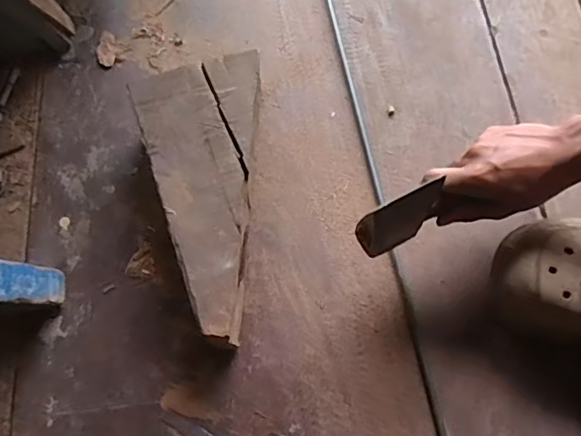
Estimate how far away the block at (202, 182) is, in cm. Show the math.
Opposite edges: (166, 70), (238, 345)
Actual size ≈ 28.1 cm
Apparent size = sqrt((238 - 166)^2 + (345 - 70)^2) = 284 px
Focal length ≈ 530 px
Distance = focal length * actual size / apparent size = 530 * 28.1 / 284 = 52.4 cm
